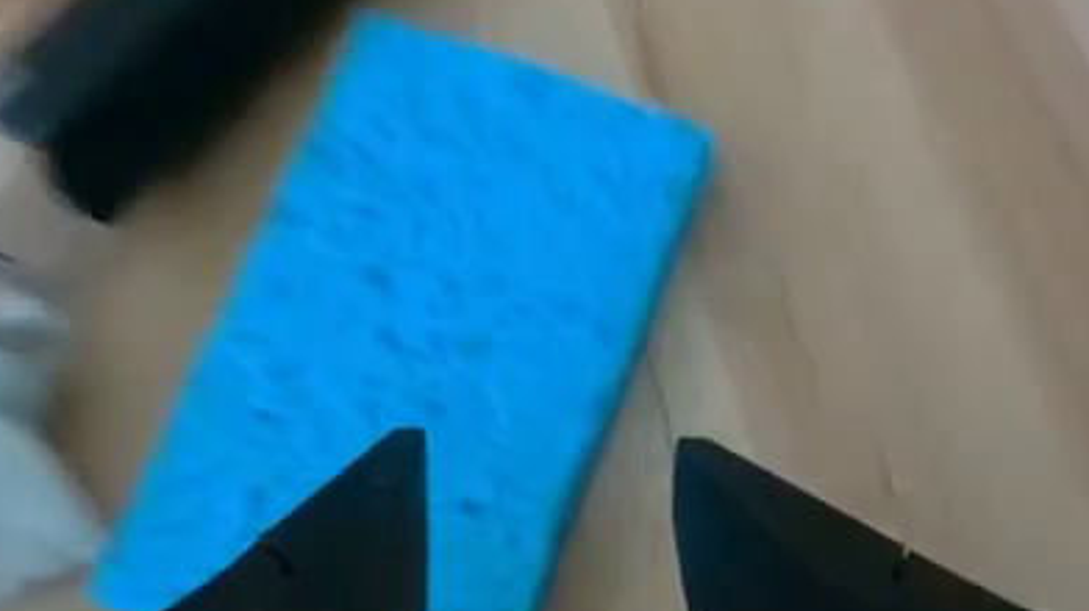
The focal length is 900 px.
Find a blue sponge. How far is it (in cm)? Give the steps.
Location: (454, 270)
Endpoints: (234, 290), (595, 456)
Span in the image = sqrt((595 - 234)^2 + (456 - 290)^2) = 397 px
True span ≈ 6.1 cm
Depth = focal length * true span / span in the image = 900 * 6.1 / 397 = 13.8 cm
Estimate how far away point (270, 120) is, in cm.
16.4
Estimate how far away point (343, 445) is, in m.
0.132
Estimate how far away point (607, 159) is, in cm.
13.9
